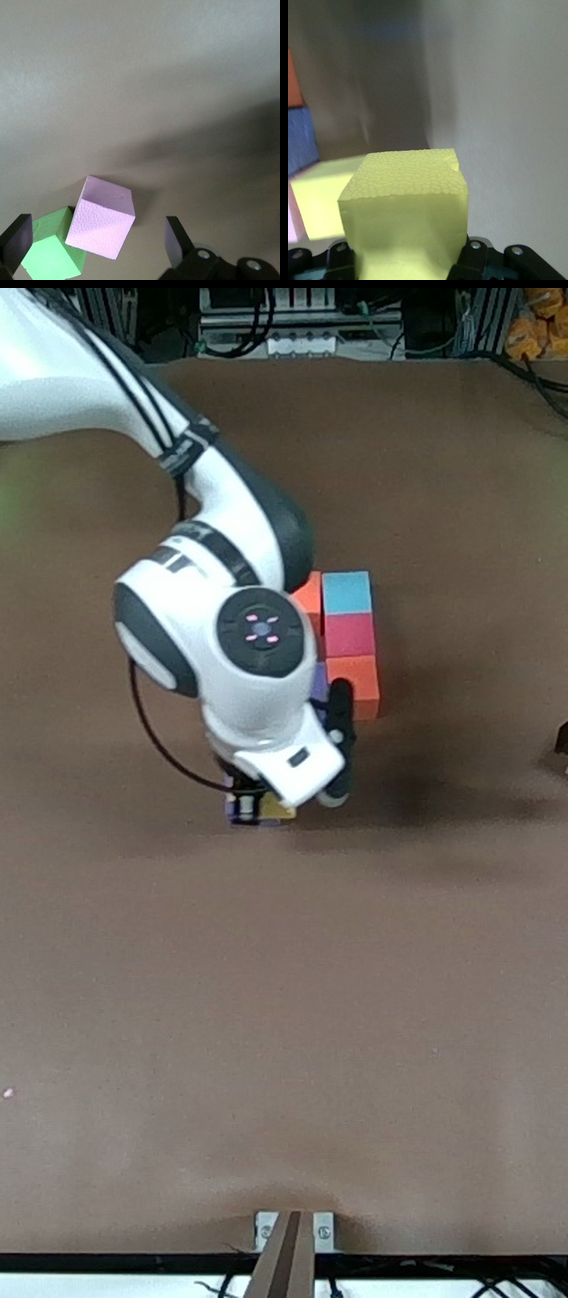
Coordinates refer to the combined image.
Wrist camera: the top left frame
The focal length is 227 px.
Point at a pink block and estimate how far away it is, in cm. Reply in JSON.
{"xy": [101, 219], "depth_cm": 23.5}
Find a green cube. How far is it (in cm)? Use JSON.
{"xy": [54, 248], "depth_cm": 25.2}
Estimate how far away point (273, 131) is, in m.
0.271
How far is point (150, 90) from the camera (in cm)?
26.3
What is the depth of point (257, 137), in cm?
27.4
